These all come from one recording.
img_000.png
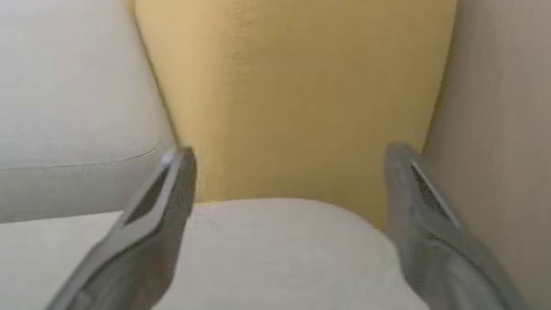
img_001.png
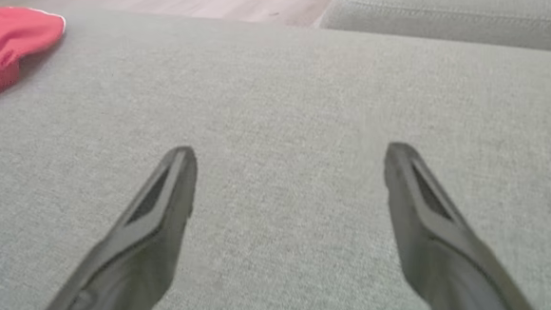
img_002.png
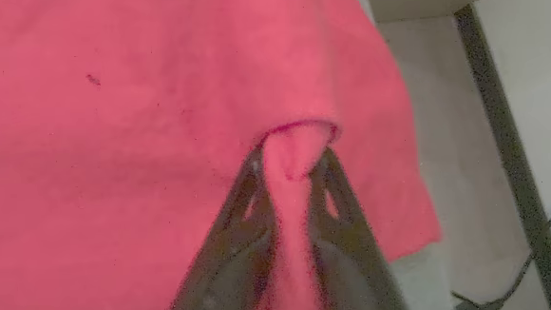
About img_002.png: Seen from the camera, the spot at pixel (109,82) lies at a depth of 0.161 m.
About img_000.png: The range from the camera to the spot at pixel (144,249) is 0.082 m.
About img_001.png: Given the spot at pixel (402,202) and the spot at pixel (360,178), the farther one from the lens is the spot at pixel (360,178).
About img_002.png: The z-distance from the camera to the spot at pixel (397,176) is 0.247 m.
